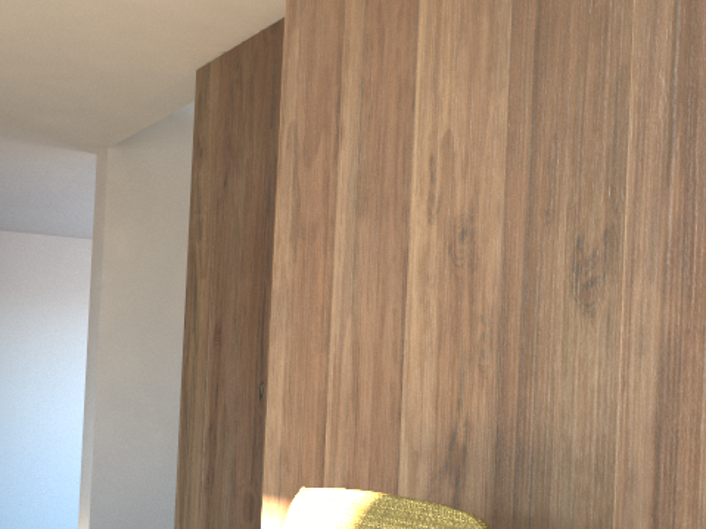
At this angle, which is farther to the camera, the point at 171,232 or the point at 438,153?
the point at 171,232

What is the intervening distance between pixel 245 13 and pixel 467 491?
318 cm

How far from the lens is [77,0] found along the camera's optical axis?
191 inches

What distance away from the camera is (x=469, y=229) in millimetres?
2214

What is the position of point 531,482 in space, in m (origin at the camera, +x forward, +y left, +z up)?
(1.99, -0.27, -0.33)

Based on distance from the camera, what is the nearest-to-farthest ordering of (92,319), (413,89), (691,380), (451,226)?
(691,380)
(451,226)
(413,89)
(92,319)

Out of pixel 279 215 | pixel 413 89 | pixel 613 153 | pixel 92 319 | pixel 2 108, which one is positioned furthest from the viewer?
pixel 92 319

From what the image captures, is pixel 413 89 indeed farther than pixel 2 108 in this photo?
No

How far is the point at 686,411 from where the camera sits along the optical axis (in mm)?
1717

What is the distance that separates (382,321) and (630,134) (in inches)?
28.2

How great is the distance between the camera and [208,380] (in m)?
5.36

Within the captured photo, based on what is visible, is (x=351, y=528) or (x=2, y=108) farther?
(x=2, y=108)

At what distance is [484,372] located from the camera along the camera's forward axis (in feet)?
7.00

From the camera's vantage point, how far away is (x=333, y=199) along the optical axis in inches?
105

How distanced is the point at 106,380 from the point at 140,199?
1.08 metres

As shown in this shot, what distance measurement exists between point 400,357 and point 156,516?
17.8ft

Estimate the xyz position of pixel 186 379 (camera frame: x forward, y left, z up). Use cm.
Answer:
(559, 72, -50)

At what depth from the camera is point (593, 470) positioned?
6.13 feet

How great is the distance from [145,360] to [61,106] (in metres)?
1.70

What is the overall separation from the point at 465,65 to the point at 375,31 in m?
0.35

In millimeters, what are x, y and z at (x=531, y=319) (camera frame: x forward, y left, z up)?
(2035, -272, -85)

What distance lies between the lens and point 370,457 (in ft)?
7.99

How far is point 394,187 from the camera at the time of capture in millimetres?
2454
